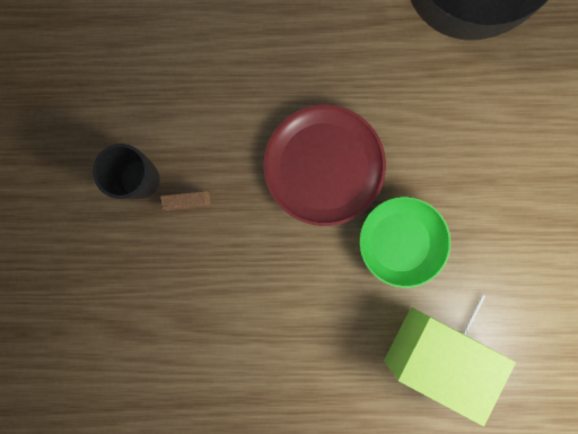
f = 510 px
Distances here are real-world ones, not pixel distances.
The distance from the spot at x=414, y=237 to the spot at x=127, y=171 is 0.396 m.
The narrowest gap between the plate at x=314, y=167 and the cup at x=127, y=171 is 0.140 m.
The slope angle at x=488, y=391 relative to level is 0°.
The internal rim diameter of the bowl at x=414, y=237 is 0.110 m.
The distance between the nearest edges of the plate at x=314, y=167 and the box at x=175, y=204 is 0.078 m.
